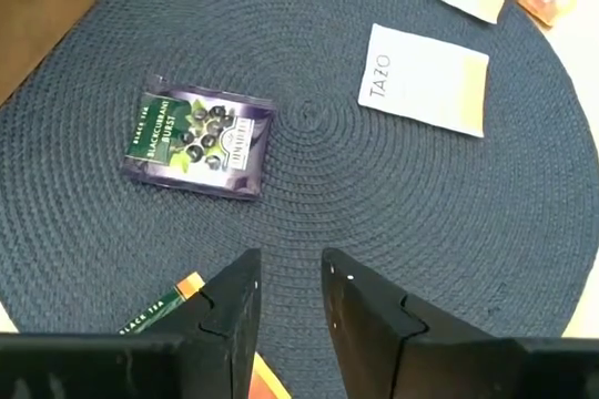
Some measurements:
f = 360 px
Is the white packet at 424,81 narrow enough to go between the gripper's fingers at their full opening of 3.3 cm? Answer in JSON.

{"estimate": false}

Keeping the white packet at 424,81 where it is, which way must the purple tea packet at 198,140 be moved to reach it, right or left? Answer in JSON.

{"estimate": "right"}

